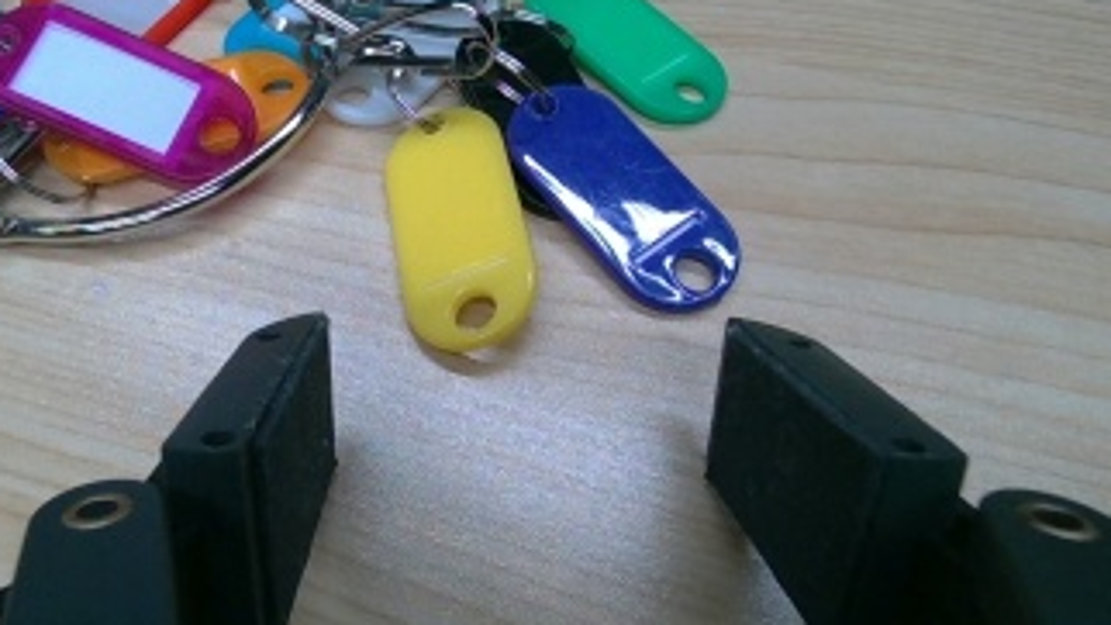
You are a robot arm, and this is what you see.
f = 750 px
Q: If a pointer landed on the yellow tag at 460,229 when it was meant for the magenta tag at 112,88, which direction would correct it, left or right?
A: left
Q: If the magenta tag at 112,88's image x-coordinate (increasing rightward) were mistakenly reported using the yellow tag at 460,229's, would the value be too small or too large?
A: too large
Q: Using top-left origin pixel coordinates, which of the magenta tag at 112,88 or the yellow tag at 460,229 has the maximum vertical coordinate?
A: the yellow tag
